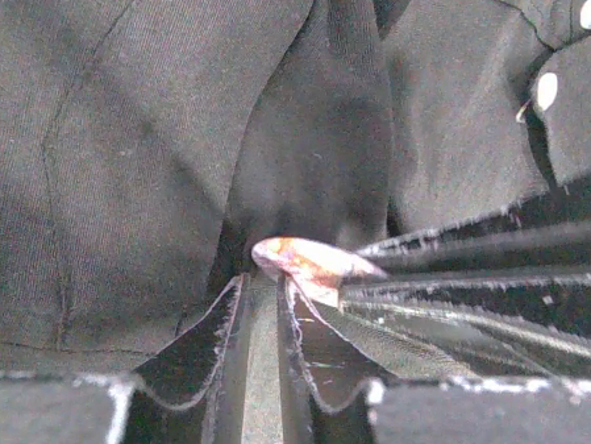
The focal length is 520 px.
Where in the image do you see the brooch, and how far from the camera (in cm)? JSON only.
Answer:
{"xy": [304, 260], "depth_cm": 13.3}

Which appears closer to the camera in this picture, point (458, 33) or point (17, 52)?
point (17, 52)

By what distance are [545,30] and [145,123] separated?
0.15m

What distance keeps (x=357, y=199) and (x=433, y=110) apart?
47mm

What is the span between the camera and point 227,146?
0.407 feet

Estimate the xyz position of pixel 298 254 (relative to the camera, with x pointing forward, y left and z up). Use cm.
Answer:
(13.3, 0.0, -0.8)

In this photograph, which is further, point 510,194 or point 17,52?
point 510,194

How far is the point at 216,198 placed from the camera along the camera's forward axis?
0.13 m

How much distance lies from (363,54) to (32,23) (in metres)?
0.07

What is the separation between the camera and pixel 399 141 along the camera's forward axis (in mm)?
156

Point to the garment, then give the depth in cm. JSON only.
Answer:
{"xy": [103, 104], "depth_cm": 10.6}

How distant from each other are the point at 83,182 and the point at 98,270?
2.2cm

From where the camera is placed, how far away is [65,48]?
0.324 ft

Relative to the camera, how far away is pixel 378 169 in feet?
0.45

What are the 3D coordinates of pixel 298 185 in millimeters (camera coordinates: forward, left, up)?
(135, 0, 10)

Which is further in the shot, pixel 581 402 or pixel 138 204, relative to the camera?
pixel 138 204

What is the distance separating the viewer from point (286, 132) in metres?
0.13

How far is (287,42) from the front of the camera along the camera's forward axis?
119 millimetres

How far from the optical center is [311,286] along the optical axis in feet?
0.45
